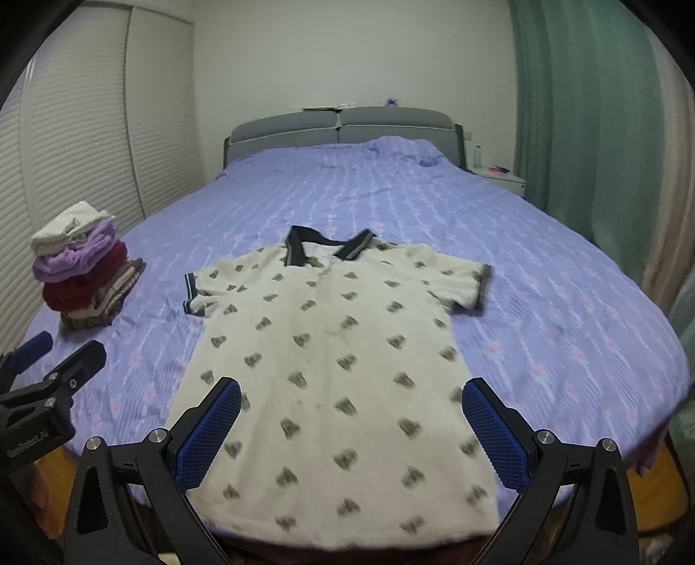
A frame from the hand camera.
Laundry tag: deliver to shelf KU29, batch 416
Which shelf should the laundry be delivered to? Shelf KU29
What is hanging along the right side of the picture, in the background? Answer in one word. Curtain
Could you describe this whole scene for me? This is a bedroom seen from above the foot of a large bed, where a cream short-sleeved shirt with a dark collar and a repeated motif lies flat on a purple-blue patterned cover. A stack of folded clothes sits to the left near a white louvred wardrobe, and green curtains hang on the right. Black gripper jaws with blue pads reach in from the bottom and left edges.
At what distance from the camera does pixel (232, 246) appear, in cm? ~53.4 centimetres.
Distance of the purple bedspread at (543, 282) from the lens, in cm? ~39.3 centimetres.
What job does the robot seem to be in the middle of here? It seems to be folding laundry, with a garment spread out flat ready to be folded.
